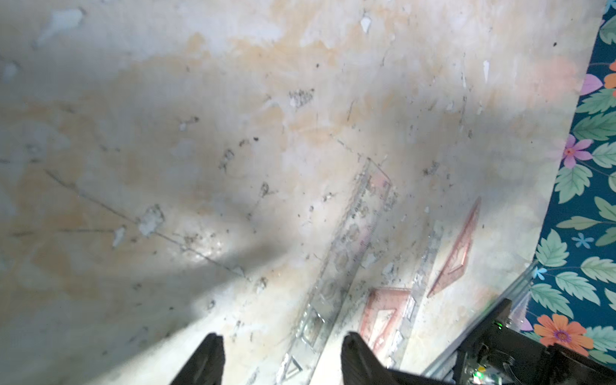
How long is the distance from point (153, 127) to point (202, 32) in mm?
35

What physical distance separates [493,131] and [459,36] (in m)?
0.128

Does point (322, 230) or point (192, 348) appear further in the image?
point (322, 230)

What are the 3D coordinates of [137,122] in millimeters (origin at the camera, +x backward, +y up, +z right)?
(-77, 21, -55)

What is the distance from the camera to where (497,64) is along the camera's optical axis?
25.3cm

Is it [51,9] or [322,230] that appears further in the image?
[322,230]

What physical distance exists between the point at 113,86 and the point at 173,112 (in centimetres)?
1.8

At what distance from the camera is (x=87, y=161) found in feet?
0.231

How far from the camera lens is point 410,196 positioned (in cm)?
19.8

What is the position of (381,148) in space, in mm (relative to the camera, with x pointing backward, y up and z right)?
(-163, 26, 45)

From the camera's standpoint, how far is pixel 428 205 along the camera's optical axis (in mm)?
220

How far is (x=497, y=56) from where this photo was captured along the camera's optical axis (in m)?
0.251

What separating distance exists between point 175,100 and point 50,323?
7.8cm

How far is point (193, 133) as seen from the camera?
89 millimetres

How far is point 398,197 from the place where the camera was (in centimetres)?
18.7

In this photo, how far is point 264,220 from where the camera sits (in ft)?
0.378

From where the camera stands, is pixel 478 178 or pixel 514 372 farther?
pixel 514 372
